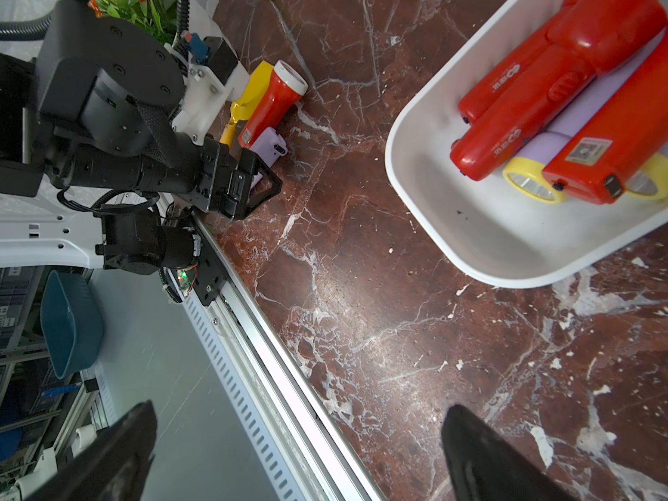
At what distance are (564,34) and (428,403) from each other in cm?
28.7

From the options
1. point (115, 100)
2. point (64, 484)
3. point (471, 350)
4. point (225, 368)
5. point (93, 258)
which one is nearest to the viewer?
point (64, 484)

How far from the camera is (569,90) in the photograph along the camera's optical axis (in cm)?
21.2

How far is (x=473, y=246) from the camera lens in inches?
11.01

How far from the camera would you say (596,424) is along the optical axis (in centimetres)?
24.2

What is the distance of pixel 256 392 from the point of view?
39.3 cm

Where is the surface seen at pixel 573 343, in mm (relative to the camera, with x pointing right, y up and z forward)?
(181, -67, 251)

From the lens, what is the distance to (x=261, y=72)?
1.368 feet

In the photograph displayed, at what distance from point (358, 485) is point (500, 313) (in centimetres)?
22.5

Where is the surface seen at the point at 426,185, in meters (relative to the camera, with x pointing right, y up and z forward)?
(0.089, 0.060, 0.305)

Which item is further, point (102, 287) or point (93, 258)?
point (102, 287)

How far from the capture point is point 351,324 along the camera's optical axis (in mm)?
337

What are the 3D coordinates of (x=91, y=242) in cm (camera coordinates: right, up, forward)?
(-30.6, 0.9, 33.0)

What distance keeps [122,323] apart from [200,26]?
0.566 metres

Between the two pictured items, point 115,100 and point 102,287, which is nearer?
point 115,100

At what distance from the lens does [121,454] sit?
0.069 metres

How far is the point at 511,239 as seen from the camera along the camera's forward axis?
27.2 centimetres

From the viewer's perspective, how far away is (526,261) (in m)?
0.262

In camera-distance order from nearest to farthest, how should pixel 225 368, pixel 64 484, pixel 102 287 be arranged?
1. pixel 64 484
2. pixel 225 368
3. pixel 102 287

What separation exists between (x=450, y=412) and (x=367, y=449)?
0.268m

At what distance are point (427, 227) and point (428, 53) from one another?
19.1 centimetres

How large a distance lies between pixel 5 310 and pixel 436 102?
112.00 inches
